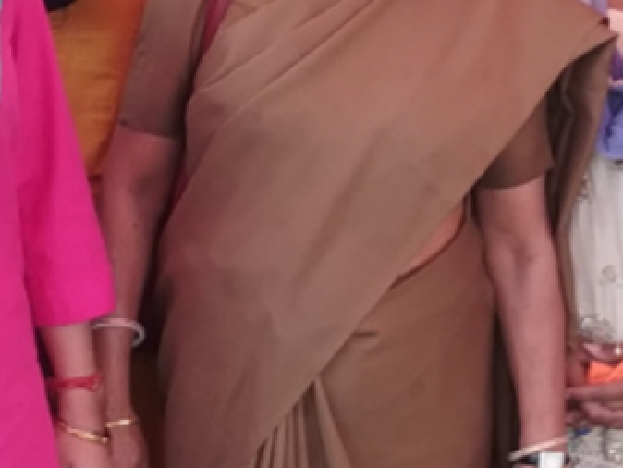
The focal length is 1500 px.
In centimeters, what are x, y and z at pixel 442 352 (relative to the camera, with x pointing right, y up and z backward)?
(16, -14, -180)

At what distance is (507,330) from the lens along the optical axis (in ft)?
6.04

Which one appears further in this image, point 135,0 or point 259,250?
point 135,0

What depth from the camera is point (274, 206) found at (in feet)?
5.77

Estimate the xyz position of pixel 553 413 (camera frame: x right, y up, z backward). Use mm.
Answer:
(293, -217, -1804)

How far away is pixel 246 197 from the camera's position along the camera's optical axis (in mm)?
1770

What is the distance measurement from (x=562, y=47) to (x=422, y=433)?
0.49m

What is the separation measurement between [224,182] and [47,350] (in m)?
0.28

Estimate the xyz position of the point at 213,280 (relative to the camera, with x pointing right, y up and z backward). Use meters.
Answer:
(-0.11, -0.05, -1.79)

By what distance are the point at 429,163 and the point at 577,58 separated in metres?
0.22

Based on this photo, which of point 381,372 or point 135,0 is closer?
point 381,372

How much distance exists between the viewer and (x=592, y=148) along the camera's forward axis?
1.79 m

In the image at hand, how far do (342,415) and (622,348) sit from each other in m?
0.36

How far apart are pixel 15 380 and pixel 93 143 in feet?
2.05

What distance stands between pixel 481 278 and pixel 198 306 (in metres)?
0.34

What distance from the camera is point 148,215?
1.91 metres

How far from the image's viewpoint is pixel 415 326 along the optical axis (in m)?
1.77

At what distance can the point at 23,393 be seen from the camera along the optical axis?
63.3 inches

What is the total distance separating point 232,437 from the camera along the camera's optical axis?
70.7 inches

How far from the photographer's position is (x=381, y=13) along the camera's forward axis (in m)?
1.75
